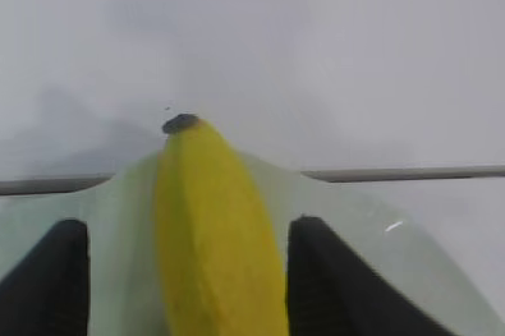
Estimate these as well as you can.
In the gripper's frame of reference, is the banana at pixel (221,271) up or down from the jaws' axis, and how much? down by 3.2 cm
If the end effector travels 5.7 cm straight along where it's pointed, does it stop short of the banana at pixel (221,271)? no
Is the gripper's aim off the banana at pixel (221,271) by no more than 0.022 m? no
